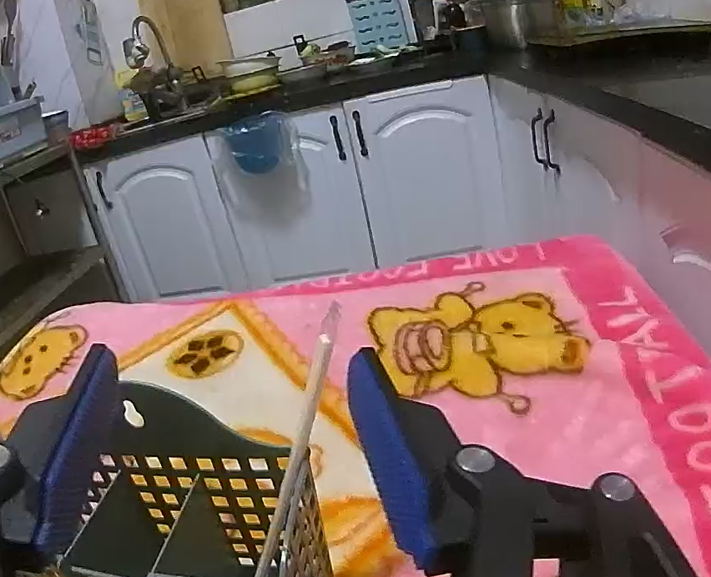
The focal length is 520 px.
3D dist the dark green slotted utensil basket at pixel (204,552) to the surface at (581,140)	78.0 centimetres.
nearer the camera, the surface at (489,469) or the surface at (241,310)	The surface at (489,469).
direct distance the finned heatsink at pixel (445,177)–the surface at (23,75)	Not found.
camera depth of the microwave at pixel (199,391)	Not found.
